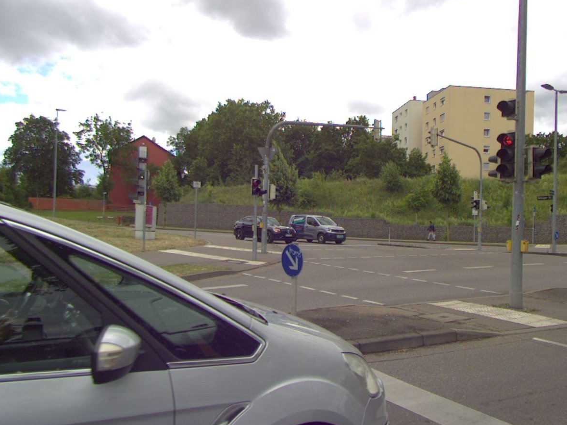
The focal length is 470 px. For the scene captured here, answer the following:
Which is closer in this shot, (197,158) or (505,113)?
(505,113)

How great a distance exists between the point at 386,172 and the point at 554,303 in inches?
1682

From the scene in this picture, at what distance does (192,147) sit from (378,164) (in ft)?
106

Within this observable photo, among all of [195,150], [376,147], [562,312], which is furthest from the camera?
[195,150]

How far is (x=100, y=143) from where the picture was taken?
250ft

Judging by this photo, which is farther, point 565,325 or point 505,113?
point 505,113

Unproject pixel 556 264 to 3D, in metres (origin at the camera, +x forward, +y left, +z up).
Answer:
(16.95, -9.72, -1.77)

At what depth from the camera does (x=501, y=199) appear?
4405cm

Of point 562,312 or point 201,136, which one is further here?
point 201,136

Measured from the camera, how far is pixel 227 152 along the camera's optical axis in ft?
240

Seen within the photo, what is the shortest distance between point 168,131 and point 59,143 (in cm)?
1853

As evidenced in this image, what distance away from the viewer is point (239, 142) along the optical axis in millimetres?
69432

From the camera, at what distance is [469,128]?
77943mm

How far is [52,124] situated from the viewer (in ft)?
255

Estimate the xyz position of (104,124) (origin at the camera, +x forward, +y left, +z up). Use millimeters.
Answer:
(71963, 27305, 12798)

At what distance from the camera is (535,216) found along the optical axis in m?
39.9

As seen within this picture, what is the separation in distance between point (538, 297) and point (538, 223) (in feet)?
107

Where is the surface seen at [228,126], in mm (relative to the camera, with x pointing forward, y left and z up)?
(72093, 8460, 12460)

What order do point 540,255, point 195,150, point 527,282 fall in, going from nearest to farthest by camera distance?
point 527,282, point 540,255, point 195,150

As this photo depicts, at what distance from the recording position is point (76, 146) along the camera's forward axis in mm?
76847

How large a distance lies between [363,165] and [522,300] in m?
56.3

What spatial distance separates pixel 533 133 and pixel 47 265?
266 ft

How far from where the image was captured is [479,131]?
256 ft
